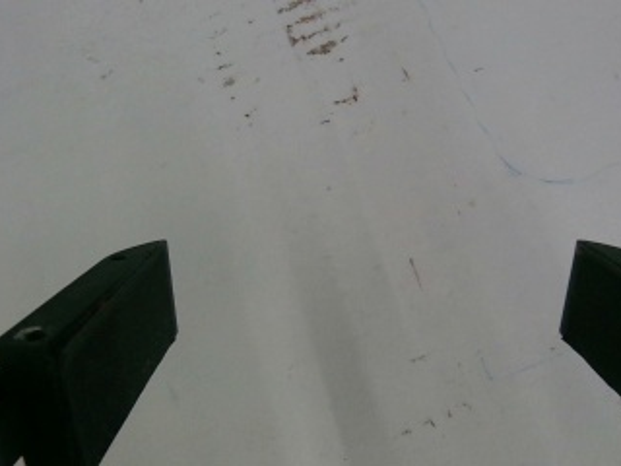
Operator: What's the camera depth reading for point <138, 121>? Round it. Don't use digits.
Robot: twenty-three centimetres
Operator: What's the camera depth reading for point <555, 233>? Round it. Don't use digits.
Robot: twenty centimetres
Operator: What's the camera depth reading for point <200, 299>? Round it. Don't use digits.
Robot: twenty centimetres
Operator: What's the camera depth reading for point <294, 362>? Round it. Don't use digits.
Robot: nineteen centimetres
Operator: What's the camera depth reading for point <165, 24>? Round it. Don't use digits.
Robot: twenty-four centimetres
Operator: What's the camera depth reading for point <391, 70>? Round it. Don't use digits.
Robot: twenty-three centimetres
Operator: Looking at this photo, what's the depth of point <340, 321>? Round it. Don't use digits.
Robot: twenty centimetres
Operator: Straight-line distance, point <555, 233> to point <391, 70>? Round it. Don't use digits.
Robot: twelve centimetres
